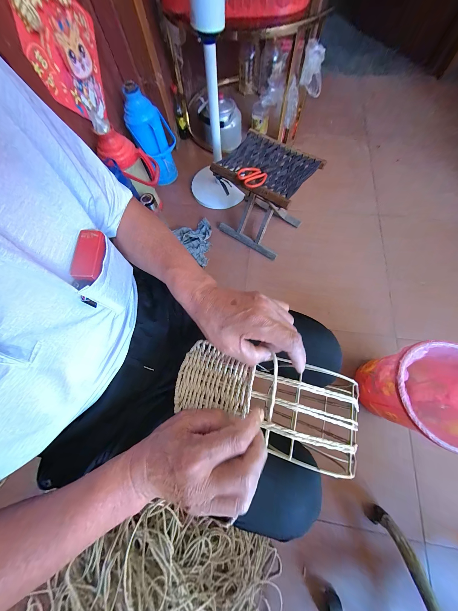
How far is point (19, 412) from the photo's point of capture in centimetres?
20.7

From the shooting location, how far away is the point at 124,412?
0.315 meters

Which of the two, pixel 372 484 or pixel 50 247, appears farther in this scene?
pixel 372 484

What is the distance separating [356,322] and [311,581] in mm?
788

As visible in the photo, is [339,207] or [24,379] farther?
[339,207]

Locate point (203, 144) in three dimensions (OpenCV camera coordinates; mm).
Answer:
(-145, -930, 1150)

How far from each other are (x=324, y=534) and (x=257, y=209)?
122.1cm

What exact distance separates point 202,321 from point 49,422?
0.213 metres

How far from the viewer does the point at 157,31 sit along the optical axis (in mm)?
760

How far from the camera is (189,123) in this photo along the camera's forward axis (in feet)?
3.703

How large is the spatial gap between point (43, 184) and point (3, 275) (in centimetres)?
8.9

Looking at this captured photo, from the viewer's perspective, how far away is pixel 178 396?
300 millimetres

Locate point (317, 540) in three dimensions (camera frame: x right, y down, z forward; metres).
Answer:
(0.255, 0.678, 0.574)

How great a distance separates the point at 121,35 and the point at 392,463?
1.755 metres

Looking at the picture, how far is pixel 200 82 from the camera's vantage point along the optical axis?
3.376 ft

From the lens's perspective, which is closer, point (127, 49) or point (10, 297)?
point (10, 297)

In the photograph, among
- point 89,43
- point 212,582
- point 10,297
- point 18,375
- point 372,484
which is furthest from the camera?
point 89,43

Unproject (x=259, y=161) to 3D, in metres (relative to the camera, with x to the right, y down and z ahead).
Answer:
(0.110, -0.514, 0.709)

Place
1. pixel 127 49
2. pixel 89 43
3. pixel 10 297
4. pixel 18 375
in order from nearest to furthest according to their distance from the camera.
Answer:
pixel 10 297 → pixel 18 375 → pixel 89 43 → pixel 127 49

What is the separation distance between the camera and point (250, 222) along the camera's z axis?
1.018 metres

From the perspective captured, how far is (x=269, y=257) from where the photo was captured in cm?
90.3

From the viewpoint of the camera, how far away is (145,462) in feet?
0.732

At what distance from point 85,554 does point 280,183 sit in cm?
124.7
